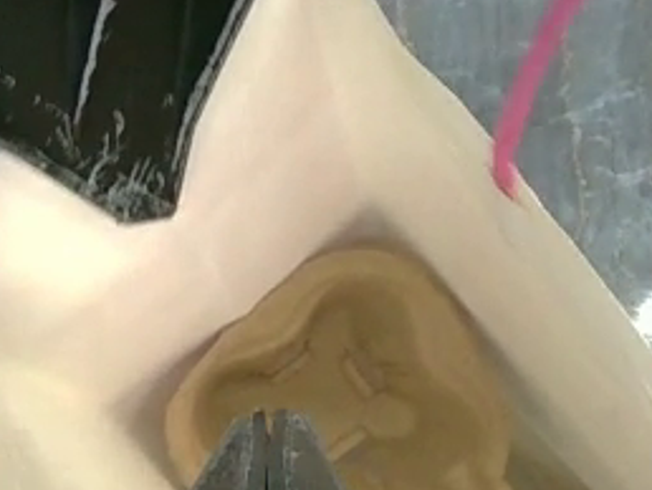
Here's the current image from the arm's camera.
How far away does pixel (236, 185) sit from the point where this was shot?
249 millimeters
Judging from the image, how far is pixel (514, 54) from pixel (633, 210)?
90 millimeters
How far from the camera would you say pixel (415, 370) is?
338 millimeters
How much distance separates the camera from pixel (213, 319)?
305 millimeters
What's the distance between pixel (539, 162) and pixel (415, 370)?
145 millimeters
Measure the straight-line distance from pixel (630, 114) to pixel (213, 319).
226 millimeters
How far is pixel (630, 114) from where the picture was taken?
437 millimeters
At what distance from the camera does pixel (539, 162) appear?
442 millimeters
